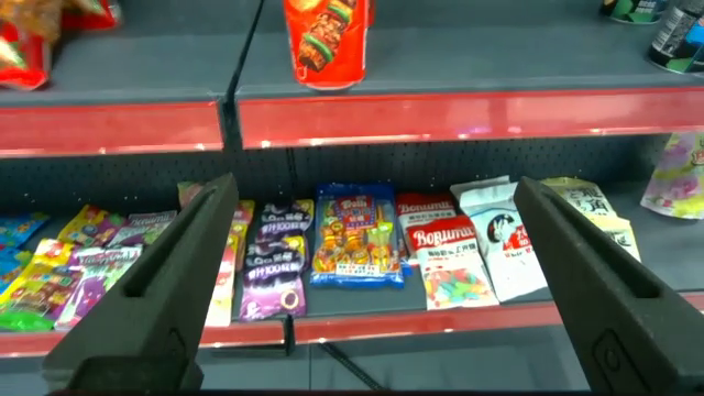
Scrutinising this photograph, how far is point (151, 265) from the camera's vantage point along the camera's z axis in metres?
0.09

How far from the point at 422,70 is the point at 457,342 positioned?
2.740 ft

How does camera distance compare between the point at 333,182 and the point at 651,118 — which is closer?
the point at 651,118

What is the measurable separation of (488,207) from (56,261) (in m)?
0.81

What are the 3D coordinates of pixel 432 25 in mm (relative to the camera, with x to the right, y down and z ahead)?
(92, -207, 415)

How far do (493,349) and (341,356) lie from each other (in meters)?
0.40

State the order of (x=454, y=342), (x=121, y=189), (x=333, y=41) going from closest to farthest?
(x=333, y=41) < (x=121, y=189) < (x=454, y=342)

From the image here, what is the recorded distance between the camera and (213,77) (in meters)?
0.33

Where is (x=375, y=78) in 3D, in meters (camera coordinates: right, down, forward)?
(0.020, -0.112, 0.317)

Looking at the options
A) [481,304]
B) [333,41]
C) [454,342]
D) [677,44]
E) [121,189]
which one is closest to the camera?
[333,41]

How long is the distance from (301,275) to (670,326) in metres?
0.60

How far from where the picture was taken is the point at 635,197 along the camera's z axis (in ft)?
2.64

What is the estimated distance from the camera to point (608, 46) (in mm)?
370

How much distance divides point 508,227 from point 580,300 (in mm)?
635

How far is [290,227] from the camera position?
27.89 inches

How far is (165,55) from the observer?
36.4 cm

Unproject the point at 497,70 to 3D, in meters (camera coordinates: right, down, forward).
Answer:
(0.131, -0.122, 0.326)

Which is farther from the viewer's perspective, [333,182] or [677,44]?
[333,182]

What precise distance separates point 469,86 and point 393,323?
1.416 ft

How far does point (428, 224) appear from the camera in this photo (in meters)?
0.69

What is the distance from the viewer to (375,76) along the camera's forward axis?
321 mm

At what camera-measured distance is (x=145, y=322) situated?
0.07m

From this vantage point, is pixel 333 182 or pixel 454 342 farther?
pixel 454 342
